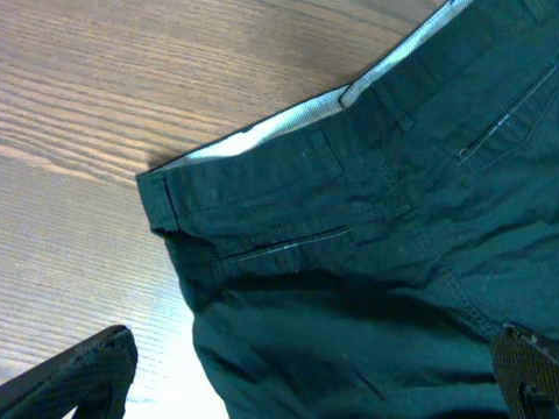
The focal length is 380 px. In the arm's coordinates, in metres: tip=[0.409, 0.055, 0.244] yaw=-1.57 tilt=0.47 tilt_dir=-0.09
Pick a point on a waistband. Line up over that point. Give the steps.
Waistband: at (288, 122)
Going straight down, the gripper lands at: (301, 250)
Offset right in the picture ≈ -0.014 m
Offset up in the picture ≈ 0.117 m
Picture right, in the arm's axes = (cos(yaw), sin(yaw)) = (cos(-1.57), sin(-1.57)) = (0.001, -1.000)
Picture up, in the arm's axes = (-sin(yaw), cos(yaw)) = (1.000, 0.001)
Move = offset right × picture right + offset up × picture up = -0.014 × (0.001, -1.000) + 0.117 × (1.000, 0.001) = (0.117, 0.014) m
Target = tip + move = (0.409, 0.055) + (0.117, 0.014) = (0.526, 0.069) m
Length of the move = √(0.117² + 0.014²) = 0.118 m
Already lined up (within 0.02 m)? 0.118 ≥ 0.02, so no
